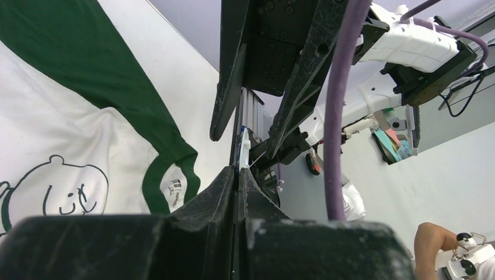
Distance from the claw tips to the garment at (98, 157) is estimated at 0.234 metres.
